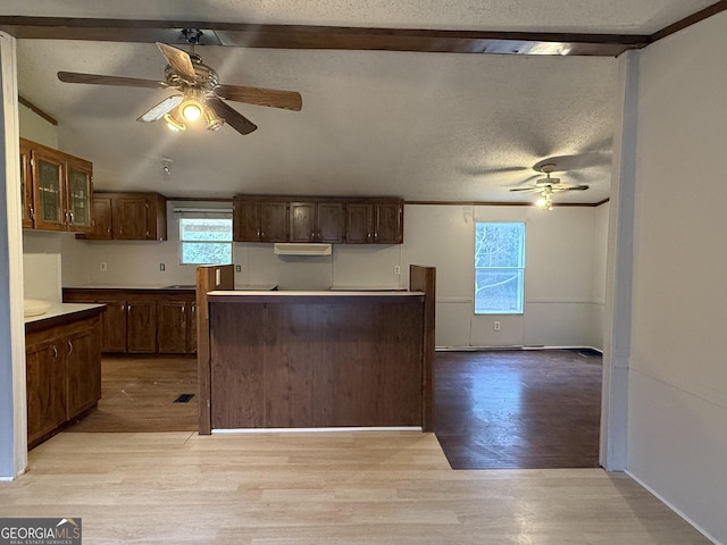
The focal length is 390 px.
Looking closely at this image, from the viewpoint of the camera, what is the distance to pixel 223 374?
2844mm

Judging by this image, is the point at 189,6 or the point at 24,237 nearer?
the point at 189,6

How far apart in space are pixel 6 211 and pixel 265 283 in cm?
363

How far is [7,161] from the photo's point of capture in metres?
2.21

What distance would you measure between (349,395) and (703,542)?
6.73ft

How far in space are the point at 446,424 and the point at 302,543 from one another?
1627 mm

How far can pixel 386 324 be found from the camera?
2.90 m

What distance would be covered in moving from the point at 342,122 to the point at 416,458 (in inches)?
112

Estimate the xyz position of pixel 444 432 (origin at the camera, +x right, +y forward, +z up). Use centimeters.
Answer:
(62, 295, -121)

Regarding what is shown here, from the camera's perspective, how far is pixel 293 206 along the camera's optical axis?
17.5 feet

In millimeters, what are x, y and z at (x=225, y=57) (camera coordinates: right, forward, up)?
(-980, 2754, 1528)

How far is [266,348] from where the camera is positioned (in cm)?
286

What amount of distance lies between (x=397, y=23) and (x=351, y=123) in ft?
4.91

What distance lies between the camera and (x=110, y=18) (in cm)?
213

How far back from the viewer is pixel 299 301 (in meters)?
2.78

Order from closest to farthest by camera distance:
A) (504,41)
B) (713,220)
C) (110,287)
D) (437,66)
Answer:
(713,220)
(504,41)
(437,66)
(110,287)

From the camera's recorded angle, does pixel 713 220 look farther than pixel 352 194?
No

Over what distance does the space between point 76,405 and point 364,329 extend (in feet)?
7.57

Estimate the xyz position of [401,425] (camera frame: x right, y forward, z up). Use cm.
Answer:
(29, 292, -115)

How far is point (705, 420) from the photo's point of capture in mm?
1871

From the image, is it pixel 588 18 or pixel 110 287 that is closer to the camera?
pixel 588 18

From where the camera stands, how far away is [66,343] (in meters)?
2.90

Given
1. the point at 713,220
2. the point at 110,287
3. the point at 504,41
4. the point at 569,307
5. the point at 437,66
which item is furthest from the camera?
the point at 569,307
